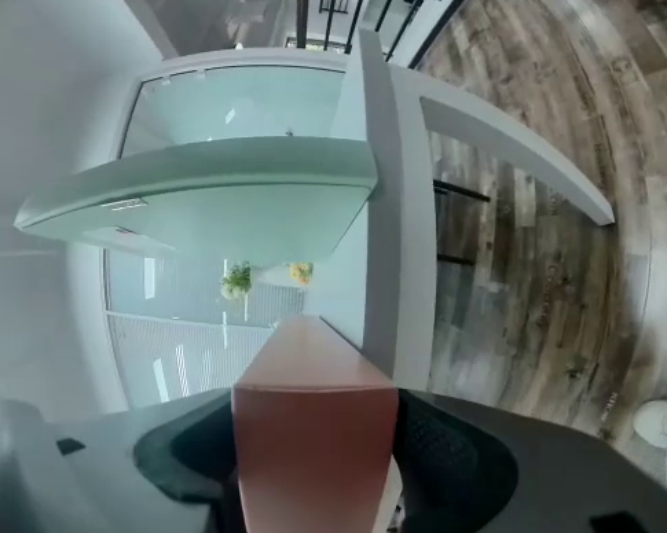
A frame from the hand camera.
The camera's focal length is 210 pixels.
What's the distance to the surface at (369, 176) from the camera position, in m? 0.117 metres
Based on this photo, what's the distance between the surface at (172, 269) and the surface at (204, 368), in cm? 78.3 centimetres
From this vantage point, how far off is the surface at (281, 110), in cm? 168.4 centimetres
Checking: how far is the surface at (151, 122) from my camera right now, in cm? 125.2 centimetres
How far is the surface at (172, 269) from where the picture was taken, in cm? 123.2 centimetres
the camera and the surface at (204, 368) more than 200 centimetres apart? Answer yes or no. no
